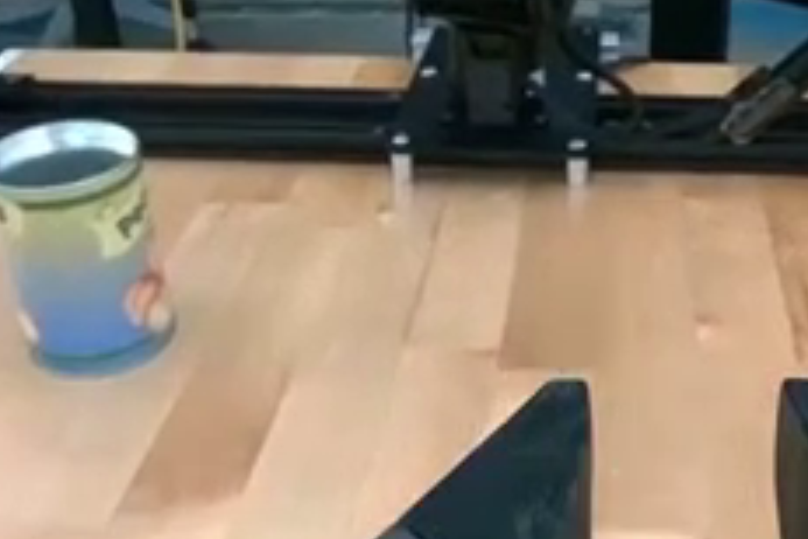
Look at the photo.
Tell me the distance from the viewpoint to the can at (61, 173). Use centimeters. Roughly 49.4 cm
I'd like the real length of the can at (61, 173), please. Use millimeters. Roughly 116 mm
